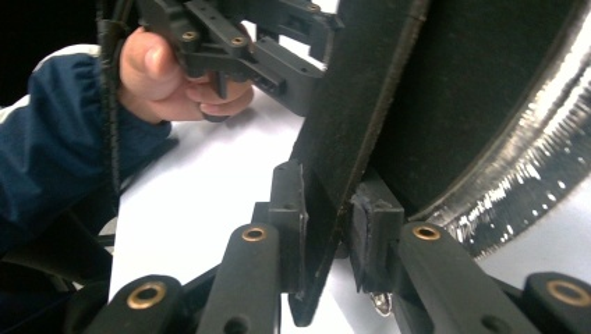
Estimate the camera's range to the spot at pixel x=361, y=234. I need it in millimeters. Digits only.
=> 77
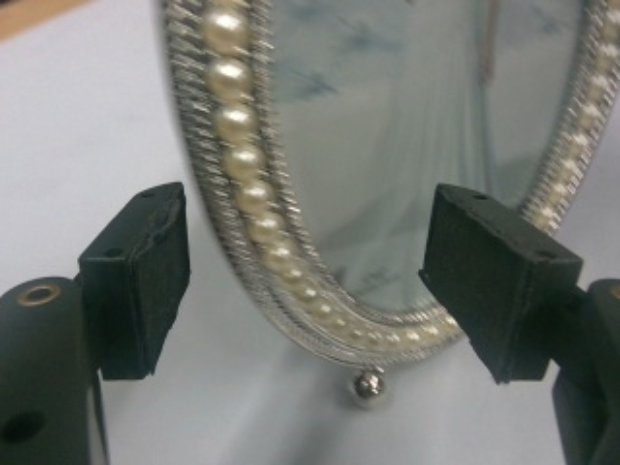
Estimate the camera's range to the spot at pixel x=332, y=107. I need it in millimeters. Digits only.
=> 97
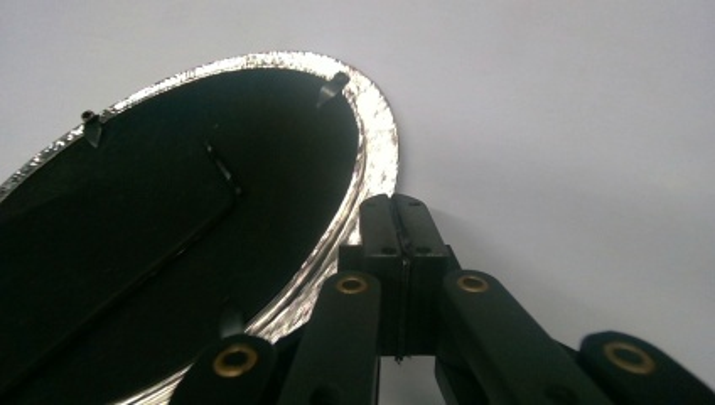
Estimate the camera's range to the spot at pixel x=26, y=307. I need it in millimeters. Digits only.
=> 116
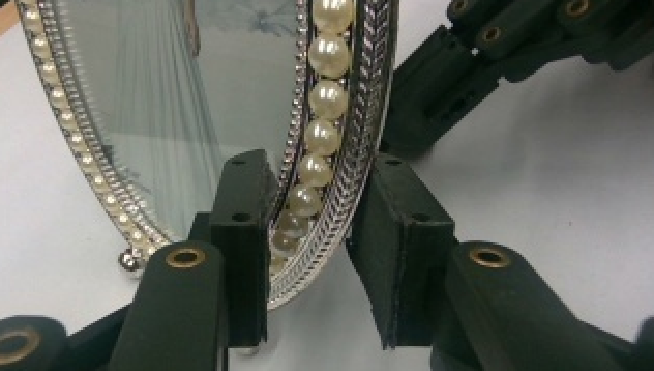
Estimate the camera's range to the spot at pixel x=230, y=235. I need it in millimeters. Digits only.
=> 78
